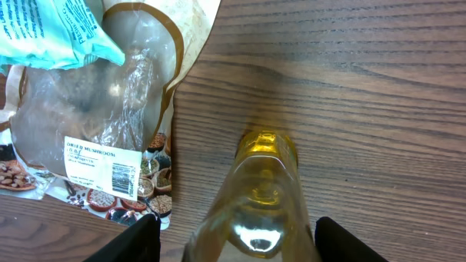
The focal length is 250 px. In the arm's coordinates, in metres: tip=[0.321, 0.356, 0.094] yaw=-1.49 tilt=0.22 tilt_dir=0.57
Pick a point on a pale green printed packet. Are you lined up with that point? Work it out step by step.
Pale green printed packet: at (54, 37)
Where the gripper would land: (257, 153)
Error right in the picture ≈ -0.113 m
Error up in the picture ≈ 0.077 m
Picture right, in the arm's axes = (cos(yaw), sin(yaw)) = (cos(-1.49), sin(-1.49)) = (0.081, -0.997)
Picture up, in the arm's axes = (-sin(yaw), cos(yaw)) = (0.997, 0.081)
Move = error right × picture right + error up × picture up = -0.113 × (0.081, -0.997) + 0.077 × (0.997, 0.081) = (0.068, 0.119) m
New position = tip + move = (0.321, 0.356) + (0.068, 0.119) = (0.389, 0.475) m
Length of the move = √(0.068² + 0.119²) = 0.137 m
Lined up (within 0.02 m)? 0.137 ≥ 0.02, so no
